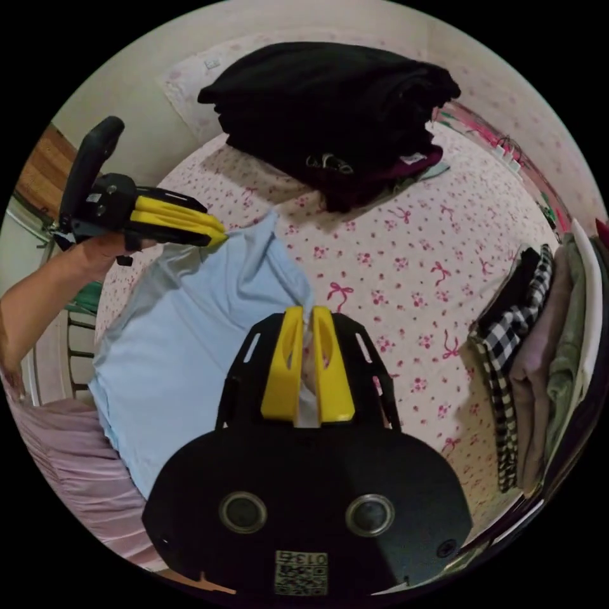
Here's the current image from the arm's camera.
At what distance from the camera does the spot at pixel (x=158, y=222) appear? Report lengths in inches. 5
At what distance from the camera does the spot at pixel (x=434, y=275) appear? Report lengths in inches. 7
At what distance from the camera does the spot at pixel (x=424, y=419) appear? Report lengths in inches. 6
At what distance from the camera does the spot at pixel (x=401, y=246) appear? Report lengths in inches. 7
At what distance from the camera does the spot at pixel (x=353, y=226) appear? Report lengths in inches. 8
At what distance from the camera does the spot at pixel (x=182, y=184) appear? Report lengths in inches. 11
